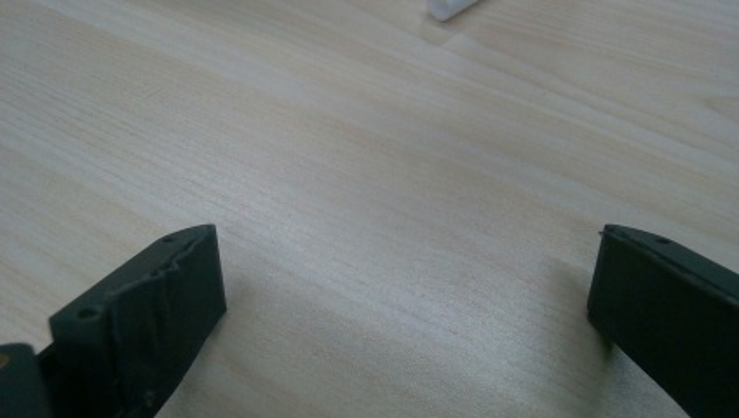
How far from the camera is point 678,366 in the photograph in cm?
6.4

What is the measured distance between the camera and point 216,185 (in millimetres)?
116

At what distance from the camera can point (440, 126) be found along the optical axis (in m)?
0.125

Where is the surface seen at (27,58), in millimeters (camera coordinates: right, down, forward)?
(-127, -56, 140)

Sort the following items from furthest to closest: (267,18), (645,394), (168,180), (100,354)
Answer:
(267,18) > (168,180) > (645,394) > (100,354)

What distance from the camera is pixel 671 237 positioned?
4.24 inches

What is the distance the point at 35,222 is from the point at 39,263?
0.014 metres

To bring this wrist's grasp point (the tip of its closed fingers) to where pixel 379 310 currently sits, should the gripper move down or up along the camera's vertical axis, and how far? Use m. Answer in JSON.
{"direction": "down", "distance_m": 0.020}

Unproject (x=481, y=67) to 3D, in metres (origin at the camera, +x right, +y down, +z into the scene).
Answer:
(0.041, -0.051, 0.136)

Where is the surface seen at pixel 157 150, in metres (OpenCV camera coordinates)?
(-0.068, -0.019, 0.122)

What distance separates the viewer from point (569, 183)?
11.4 cm

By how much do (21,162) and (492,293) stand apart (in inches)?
5.89

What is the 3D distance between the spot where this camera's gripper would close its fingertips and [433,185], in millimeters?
17

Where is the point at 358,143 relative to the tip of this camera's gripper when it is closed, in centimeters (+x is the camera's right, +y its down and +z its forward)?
(-1.2, -2.8, 1.0)

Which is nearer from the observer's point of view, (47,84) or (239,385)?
(239,385)

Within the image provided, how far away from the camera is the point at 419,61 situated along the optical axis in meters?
0.137

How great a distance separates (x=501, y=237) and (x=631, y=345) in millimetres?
41

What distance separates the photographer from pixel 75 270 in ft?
0.342

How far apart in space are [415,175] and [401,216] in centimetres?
1.5

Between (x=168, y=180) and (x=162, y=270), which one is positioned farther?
(x=168, y=180)

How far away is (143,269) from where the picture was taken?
0.063 metres

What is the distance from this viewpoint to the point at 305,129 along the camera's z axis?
12.5cm

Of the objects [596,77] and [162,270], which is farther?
[596,77]

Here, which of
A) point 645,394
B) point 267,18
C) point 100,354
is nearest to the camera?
point 100,354

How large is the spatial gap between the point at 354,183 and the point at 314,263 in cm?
2.7

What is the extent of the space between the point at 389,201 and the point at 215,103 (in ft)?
0.229

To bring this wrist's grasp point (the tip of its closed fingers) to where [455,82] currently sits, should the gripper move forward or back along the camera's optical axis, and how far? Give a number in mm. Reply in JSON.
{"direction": "forward", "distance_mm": 20}
